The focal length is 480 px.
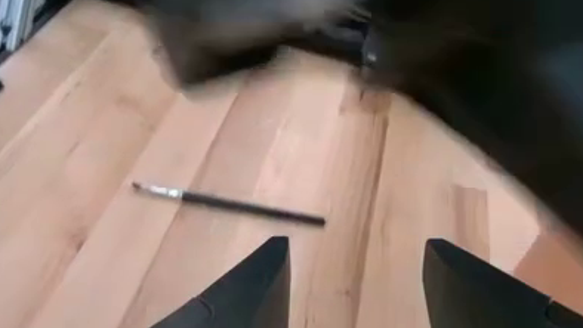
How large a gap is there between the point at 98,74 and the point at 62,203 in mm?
142

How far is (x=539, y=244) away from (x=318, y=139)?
0.20 meters

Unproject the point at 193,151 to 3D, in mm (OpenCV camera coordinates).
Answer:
(-77, -9, 384)

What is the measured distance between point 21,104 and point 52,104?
0.074ft

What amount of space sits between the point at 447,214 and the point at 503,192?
63 mm

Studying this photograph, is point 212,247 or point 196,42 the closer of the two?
point 196,42

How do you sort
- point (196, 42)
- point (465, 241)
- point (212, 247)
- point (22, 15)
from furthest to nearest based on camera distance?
1. point (22, 15)
2. point (465, 241)
3. point (212, 247)
4. point (196, 42)

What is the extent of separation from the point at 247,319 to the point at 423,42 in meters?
0.06

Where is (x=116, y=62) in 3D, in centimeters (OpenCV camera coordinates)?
(-15.6, -9.0, 44.6)

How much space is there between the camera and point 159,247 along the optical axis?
0.32 m

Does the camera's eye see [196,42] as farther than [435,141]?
No

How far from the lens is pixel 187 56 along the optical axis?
0.273 feet

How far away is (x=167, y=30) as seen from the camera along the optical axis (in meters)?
0.08

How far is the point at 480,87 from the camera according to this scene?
105 millimetres

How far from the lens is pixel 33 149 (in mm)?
366

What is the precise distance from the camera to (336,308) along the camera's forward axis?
0.30 metres

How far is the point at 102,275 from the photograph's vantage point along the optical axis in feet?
0.99

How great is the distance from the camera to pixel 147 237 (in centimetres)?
32.5

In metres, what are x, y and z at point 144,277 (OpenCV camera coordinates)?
(-0.093, 0.072, 0.305)

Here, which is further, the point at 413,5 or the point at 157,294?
the point at 157,294

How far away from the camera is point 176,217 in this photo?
0.34 meters

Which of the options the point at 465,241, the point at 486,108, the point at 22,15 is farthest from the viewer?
the point at 22,15

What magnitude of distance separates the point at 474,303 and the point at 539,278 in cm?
22.3
